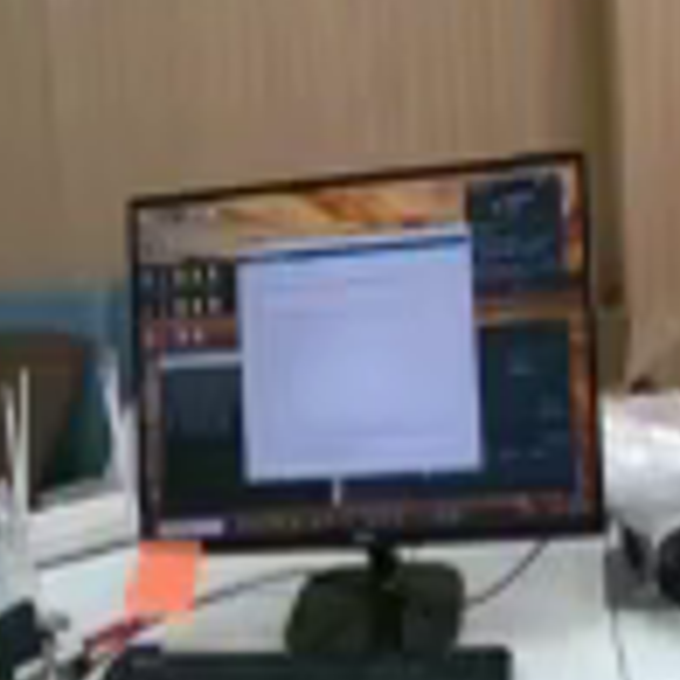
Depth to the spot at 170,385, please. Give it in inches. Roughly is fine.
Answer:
45 inches
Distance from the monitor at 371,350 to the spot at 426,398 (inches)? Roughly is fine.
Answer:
3 inches
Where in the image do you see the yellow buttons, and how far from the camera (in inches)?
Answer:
No yellow buttons in view
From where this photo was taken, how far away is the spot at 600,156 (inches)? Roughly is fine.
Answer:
102 inches
